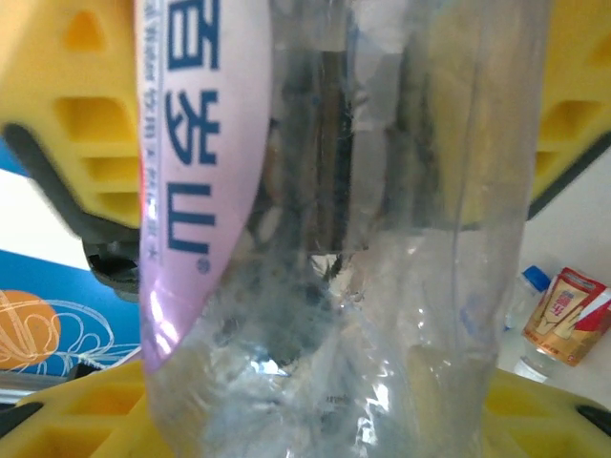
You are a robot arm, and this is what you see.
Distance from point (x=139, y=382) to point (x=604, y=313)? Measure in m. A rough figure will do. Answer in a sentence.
The estimated distance from point (x=139, y=382) to point (x=604, y=313) is 0.45 m.

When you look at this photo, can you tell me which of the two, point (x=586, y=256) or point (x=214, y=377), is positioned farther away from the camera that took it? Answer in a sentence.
Looking at point (x=586, y=256) and point (x=214, y=377), the one further back is point (x=586, y=256).

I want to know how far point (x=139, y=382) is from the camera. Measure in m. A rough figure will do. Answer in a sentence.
Seen from the camera, point (x=139, y=382) lies at a depth of 0.07 m.

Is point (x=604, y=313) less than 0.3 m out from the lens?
No

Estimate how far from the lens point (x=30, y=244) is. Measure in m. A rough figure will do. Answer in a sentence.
From the lens, point (x=30, y=244) is about 0.56 m away.

